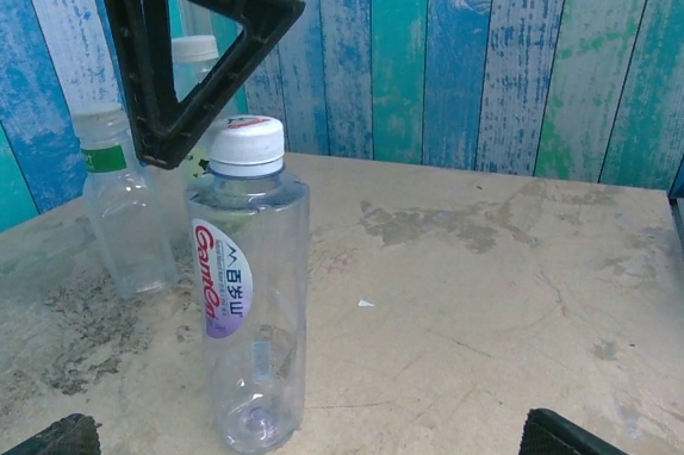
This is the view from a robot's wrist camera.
(1) What would you say the width of the upright purple-label bottle at column 249, row 311 is? Report lengths in inches. Tell me briefly.
Solution: About 2.0 inches across.
(2) Tell me the distance from the viewpoint to the upright purple-label bottle at column 249, row 311. Report lengths in inches. Tell me briefly.
Solution: Approximately 8.5 inches.
